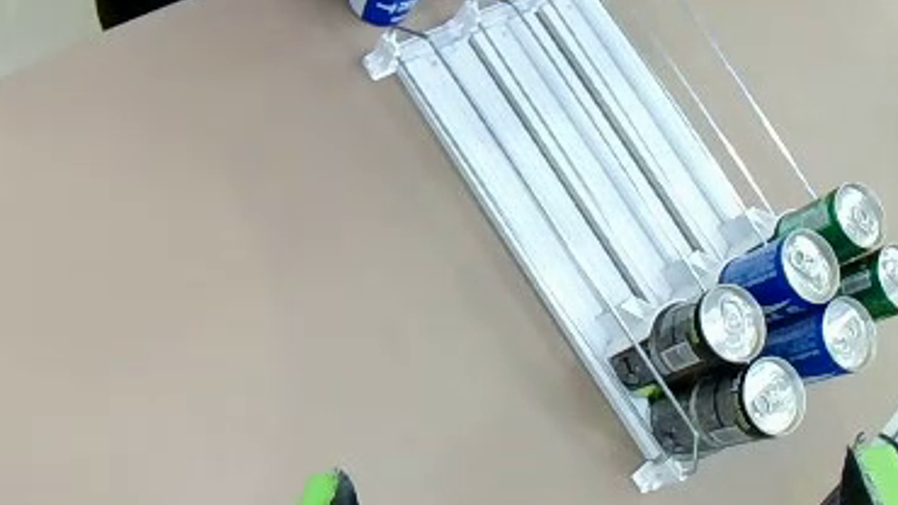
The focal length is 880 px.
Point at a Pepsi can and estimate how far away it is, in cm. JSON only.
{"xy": [831, 341], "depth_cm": 55.7}
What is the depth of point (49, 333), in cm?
47.9
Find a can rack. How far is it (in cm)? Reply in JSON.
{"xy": [620, 210], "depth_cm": 68.2}
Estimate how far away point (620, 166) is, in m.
0.697
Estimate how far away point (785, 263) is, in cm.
56.1
